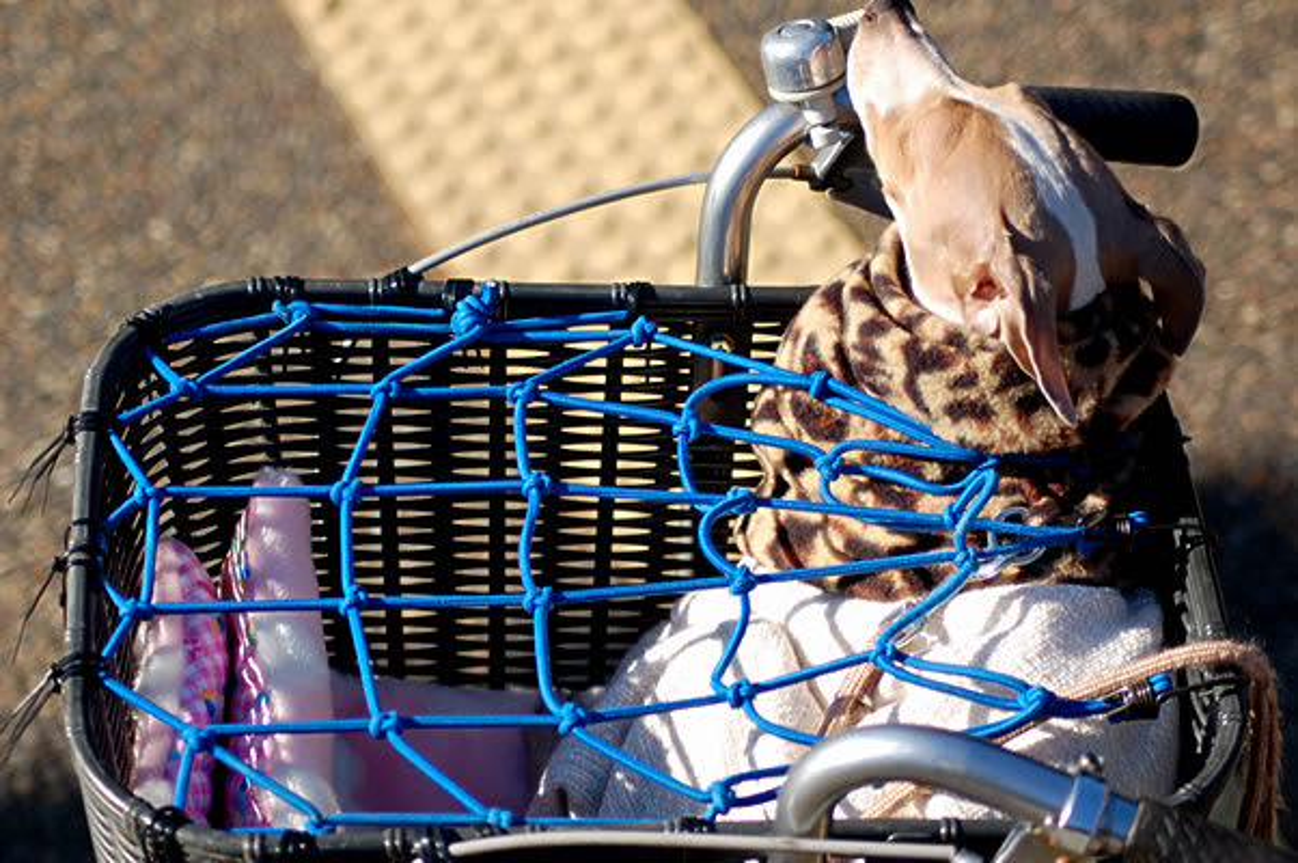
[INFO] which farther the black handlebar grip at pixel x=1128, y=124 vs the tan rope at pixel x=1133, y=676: black handlebar grip
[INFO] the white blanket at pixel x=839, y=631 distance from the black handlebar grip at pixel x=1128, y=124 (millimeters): 215
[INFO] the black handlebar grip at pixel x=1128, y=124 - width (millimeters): 26
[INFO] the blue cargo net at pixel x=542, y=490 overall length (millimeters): 367
